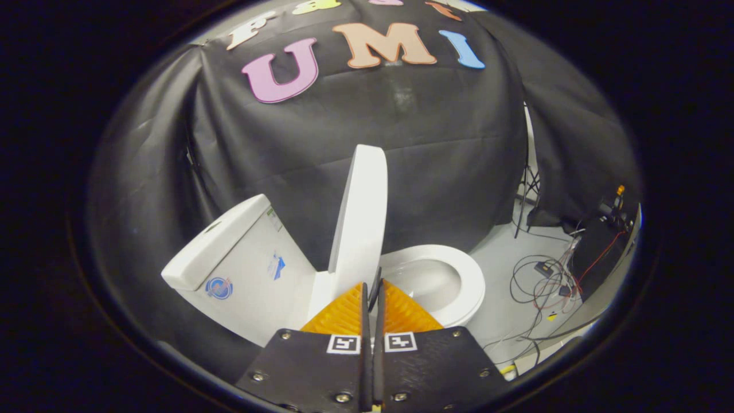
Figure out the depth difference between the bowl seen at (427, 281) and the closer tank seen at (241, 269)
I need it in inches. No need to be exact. 10 inches
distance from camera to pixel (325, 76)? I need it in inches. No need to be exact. 20 inches
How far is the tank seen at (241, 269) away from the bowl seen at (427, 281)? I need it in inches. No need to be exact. 19 inches
